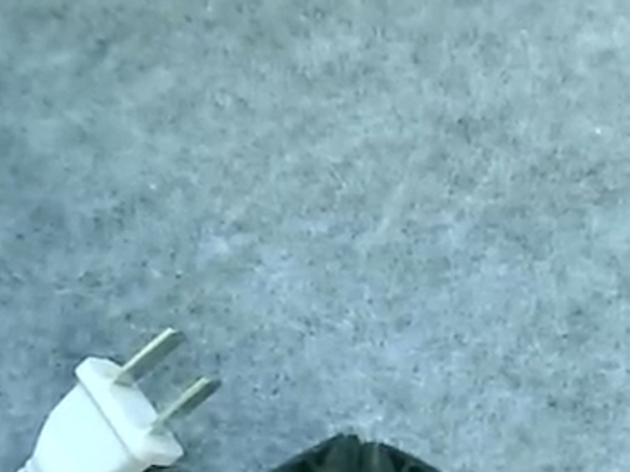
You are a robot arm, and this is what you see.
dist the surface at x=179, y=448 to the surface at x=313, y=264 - 45 mm
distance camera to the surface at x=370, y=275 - 161 mm
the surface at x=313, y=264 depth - 163 mm
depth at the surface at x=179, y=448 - 156 mm
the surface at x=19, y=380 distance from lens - 165 mm
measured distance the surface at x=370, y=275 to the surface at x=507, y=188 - 34 mm
